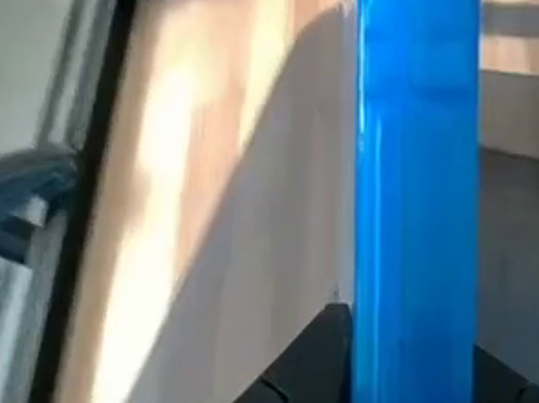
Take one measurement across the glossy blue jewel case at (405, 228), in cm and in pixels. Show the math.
Physical size ≈ 1.4 cm
Endpoints: (354, 228), (477, 229)
Apparent size = sqrt((477 - 354)^2 + (229 - 228)^2) = 123 px
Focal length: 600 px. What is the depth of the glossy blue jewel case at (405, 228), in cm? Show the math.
Depth = focal length * physical size / apparent size = 600 * 1.4 / 123 = 6.8 cm
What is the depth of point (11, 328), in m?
0.326
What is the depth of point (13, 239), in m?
0.352
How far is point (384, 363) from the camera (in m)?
0.065
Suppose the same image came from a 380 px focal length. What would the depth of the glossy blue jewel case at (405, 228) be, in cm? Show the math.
Depth = focal length * physical size / apparent size = 380 * 1.4 / 123 = 4.3 cm
